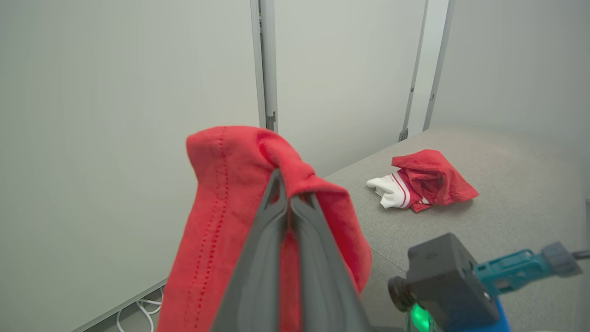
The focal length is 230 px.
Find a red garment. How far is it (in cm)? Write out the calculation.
Position in the image: (435, 181)
Endpoints: (428, 149), (441, 204)
Size in pixels = √((441 − 428)² + (204 − 149)²) = 57 px
True size ≈ 12.3 cm
Depth = focal length × true size / size in pixels = 230 × 12.3 / 57 = 49.6 cm
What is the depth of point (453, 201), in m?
0.45
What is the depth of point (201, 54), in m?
0.55
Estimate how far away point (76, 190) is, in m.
0.46
